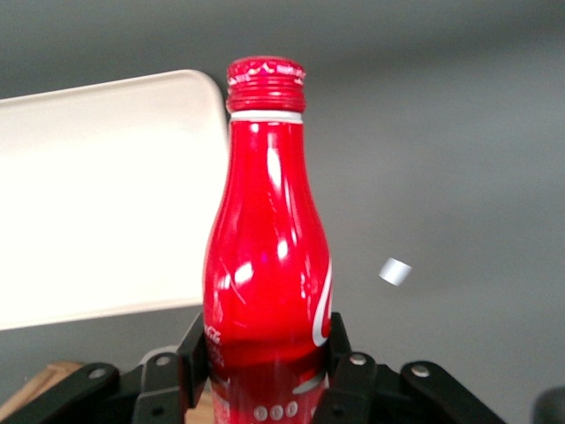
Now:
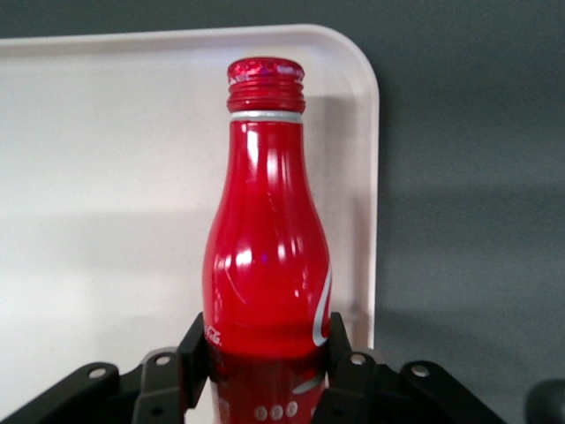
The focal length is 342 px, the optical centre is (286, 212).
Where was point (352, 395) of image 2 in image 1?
on the gripper
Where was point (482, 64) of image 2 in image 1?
hidden
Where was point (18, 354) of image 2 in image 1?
[72, 244]
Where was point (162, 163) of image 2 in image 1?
[124, 139]
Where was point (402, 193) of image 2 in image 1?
hidden
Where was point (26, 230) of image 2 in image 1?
[62, 182]
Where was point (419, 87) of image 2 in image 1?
hidden
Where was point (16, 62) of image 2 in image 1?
[40, 99]
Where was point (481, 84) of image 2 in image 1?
hidden
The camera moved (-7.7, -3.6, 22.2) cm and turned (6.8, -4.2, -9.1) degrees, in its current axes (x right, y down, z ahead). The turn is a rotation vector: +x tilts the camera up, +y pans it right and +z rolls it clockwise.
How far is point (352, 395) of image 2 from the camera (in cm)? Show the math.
Match in image 1: it moves with the camera, so can't triangulate
Depth by eye ≈ 8.2 cm
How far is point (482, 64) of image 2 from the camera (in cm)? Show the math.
Match in image 1: hidden, so can't triangulate
Depth by eye ≈ 16.5 cm
